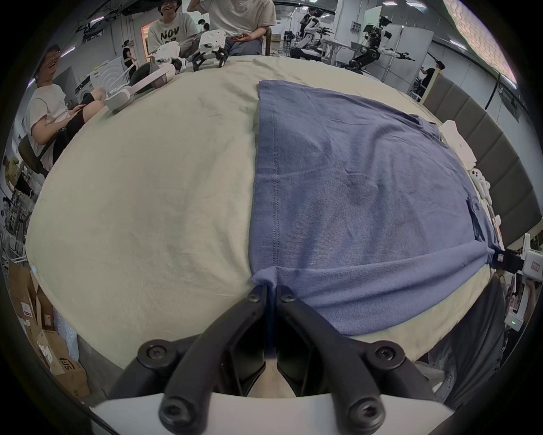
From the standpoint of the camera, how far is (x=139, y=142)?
0.623 ft

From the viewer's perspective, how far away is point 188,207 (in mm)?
142

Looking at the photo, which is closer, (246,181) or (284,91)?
(246,181)

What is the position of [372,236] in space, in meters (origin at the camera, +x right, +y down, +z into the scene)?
(0.106, 0.019, 0.149)

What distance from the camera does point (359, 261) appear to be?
136mm

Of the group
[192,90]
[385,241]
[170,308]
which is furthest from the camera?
[192,90]

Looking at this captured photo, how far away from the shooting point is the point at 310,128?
0.656ft

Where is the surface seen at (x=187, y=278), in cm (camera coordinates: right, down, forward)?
(-7.0, 5.0, 11.4)

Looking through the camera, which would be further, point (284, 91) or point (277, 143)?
point (284, 91)

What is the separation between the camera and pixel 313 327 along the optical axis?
2.37 inches

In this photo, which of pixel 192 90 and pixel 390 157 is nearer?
pixel 390 157

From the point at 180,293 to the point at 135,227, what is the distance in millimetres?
87

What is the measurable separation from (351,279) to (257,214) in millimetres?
104

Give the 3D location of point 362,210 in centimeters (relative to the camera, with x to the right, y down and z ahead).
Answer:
(10.1, -0.9, 16.2)

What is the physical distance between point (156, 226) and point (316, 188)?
16.5 centimetres

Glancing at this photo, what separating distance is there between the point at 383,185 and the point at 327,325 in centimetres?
19.4

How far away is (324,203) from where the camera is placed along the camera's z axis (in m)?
0.155

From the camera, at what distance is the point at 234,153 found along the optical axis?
7.01 inches

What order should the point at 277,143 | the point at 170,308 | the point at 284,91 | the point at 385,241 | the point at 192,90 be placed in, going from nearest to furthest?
the point at 170,308 < the point at 385,241 < the point at 277,143 < the point at 284,91 < the point at 192,90

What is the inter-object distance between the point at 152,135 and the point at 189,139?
0.089 m

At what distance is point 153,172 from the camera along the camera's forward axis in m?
0.161

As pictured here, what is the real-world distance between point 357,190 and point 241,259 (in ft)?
0.486

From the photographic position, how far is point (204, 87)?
0.293 meters
